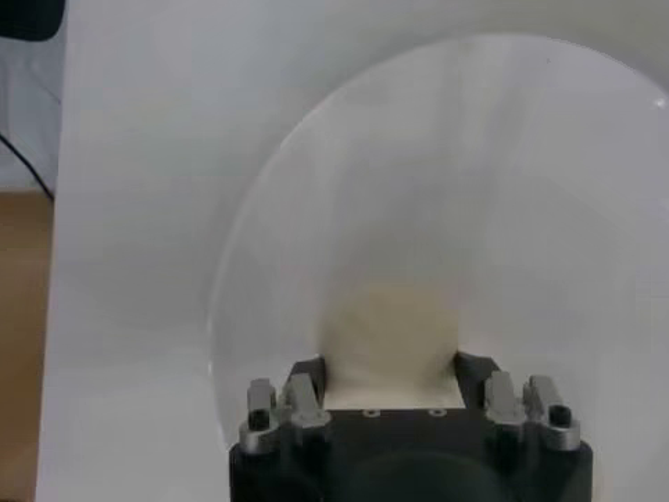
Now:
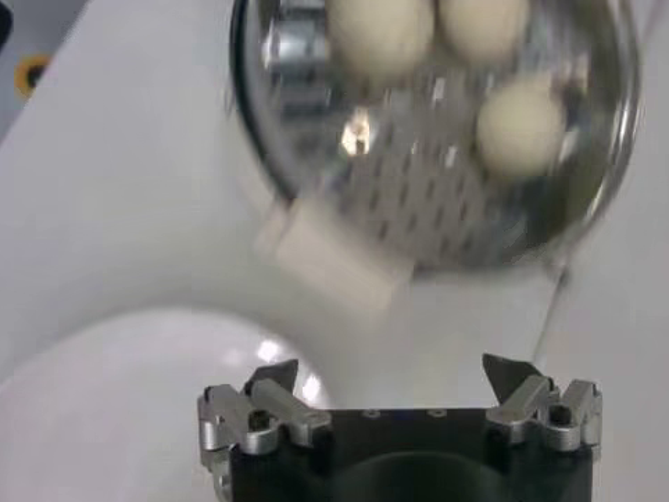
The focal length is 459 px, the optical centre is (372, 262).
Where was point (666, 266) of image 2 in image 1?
out of view
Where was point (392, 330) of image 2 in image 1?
out of view
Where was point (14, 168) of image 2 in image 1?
out of view
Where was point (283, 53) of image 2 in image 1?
out of view
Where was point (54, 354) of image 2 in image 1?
[284, 172]
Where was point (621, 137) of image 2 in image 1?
out of view
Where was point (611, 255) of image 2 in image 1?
out of view
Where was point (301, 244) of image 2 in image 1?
out of view
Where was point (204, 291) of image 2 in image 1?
[456, 33]
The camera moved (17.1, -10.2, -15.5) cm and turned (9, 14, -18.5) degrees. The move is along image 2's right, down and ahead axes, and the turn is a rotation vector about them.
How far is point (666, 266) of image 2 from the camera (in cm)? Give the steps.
Match in image 1: out of view, so can't triangulate
Estimated depth ≈ 49.7 cm
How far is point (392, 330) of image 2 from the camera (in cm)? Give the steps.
Match in image 1: out of view, so can't triangulate
Estimated depth ≈ 50.4 cm
